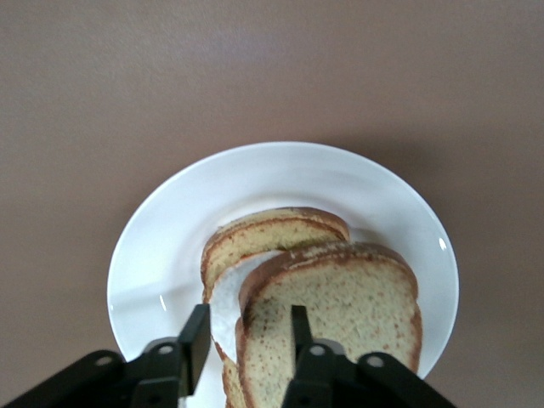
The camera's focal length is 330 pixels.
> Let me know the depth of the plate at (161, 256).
roughly 20.7 cm
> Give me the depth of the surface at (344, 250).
roughly 18.3 cm
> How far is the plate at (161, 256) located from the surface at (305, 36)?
roughly 15.9 cm
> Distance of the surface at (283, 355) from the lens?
roughly 18.4 cm
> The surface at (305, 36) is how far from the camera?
roughly 19.2 cm
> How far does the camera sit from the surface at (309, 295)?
roughly 18.1 cm
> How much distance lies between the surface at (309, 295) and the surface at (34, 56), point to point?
roughly 21.4 cm
